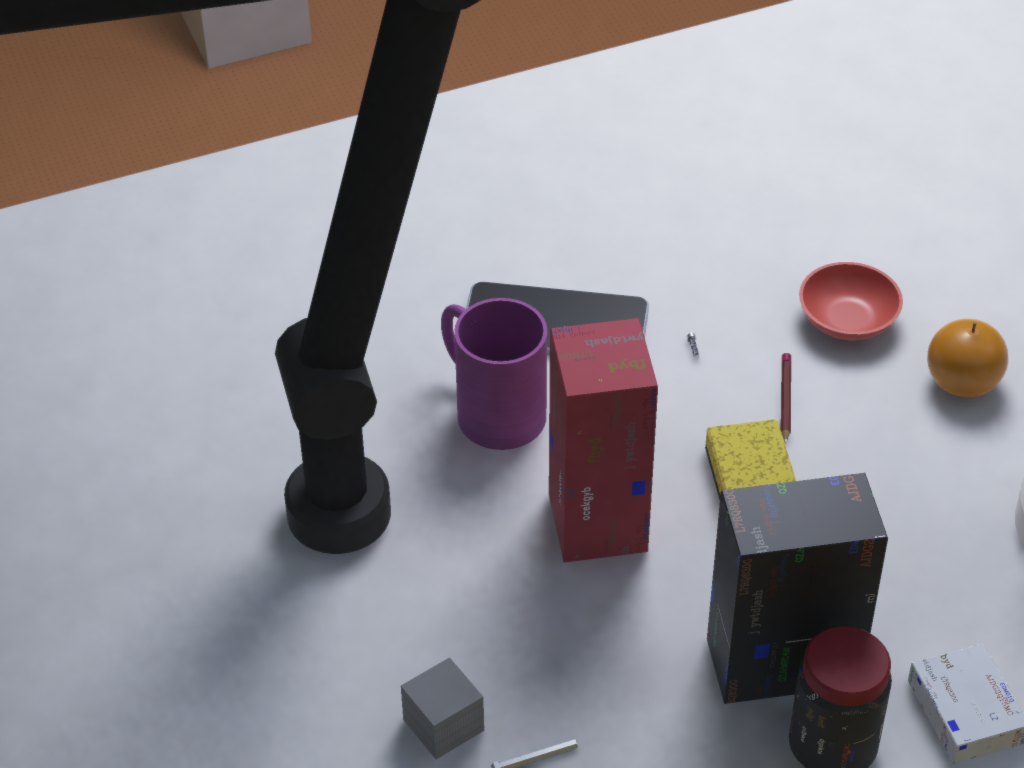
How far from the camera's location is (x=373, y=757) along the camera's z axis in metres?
1.576

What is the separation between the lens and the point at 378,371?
183.8 cm

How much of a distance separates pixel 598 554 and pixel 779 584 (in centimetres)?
22.0

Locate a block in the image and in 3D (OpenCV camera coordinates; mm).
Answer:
(442, 708), at (-49, 229, 1554)

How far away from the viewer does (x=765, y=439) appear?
174.9 cm

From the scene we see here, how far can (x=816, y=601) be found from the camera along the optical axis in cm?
153.0

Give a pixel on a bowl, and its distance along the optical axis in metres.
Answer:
(850, 300), 1.886 metres

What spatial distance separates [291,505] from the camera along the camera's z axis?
1694mm

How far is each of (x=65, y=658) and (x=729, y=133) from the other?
80.1 centimetres

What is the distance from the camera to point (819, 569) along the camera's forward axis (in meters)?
1.504

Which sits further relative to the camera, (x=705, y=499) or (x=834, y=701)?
(x=705, y=499)

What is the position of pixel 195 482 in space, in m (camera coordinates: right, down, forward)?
(-0.253, 0.079, 1.755)

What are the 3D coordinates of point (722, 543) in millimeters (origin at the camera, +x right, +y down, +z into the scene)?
(147, 112, 1538)

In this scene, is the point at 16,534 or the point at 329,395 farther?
the point at 16,534

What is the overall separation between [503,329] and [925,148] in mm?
494

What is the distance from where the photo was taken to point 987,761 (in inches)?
61.83

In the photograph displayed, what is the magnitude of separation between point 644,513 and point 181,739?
1.256 feet

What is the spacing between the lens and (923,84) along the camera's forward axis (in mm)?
2090

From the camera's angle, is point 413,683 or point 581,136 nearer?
point 413,683
